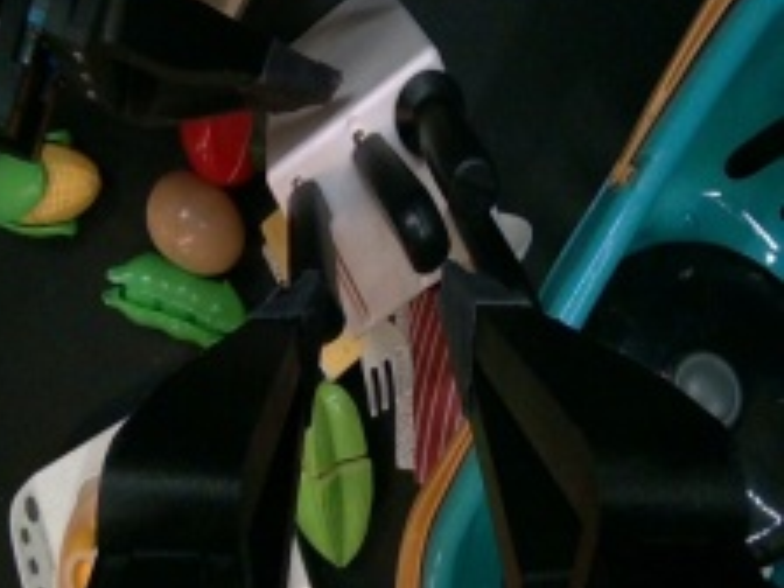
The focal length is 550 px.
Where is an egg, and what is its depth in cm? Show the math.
Pixel: (194, 222)
Endpoints: (150, 199), (238, 249)
Apparent size = √((238 - 150)² + (249 - 199)²) = 101 px
Actual size ≈ 5.2 cm
Depth = focal length · actual size / apparent size = 550 · 5.2 / 101 = 28.3 cm
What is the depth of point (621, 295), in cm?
25.7
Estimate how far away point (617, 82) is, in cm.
27.9
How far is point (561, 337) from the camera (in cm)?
10.0
